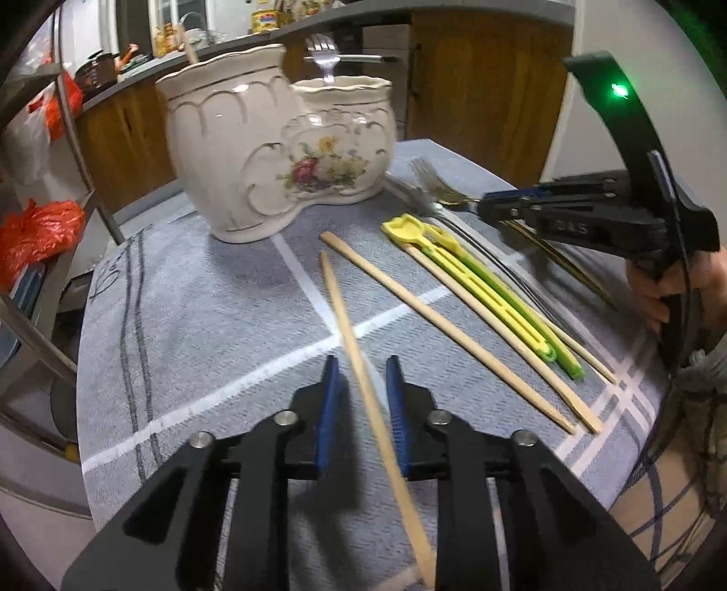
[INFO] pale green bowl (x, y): Pale green bowl not visible.
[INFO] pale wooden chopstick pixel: x=346, y=318
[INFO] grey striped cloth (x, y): x=205, y=296
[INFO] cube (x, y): Not in this picture.
